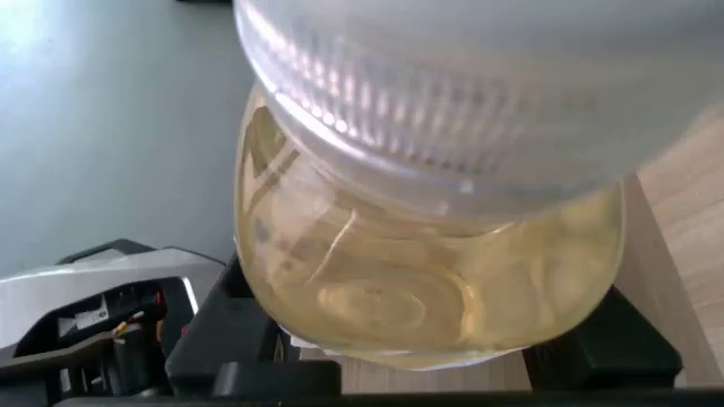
Operator: How far into the scene is the spot at pixel (79, 46), counting from the camera? Answer in a sentence.
Robot: In camera coordinates, the spot at pixel (79, 46) has a depth of 1.37 m.
Operator: Determine whether the spot at pixel (108, 98) is located at a distance greater than 2.4 m from the camera. Reply YES or NO.
Robot: NO
Operator: Range to the spot at pixel (191, 152)? Answer in a sentence.
Robot: From the lens, the spot at pixel (191, 152) is about 1.22 m away.
Operator: What distance is the spot at pixel (152, 17) from the camera at? Answer in a sentence.
Robot: The distance from the camera to the spot at pixel (152, 17) is 1.52 m.
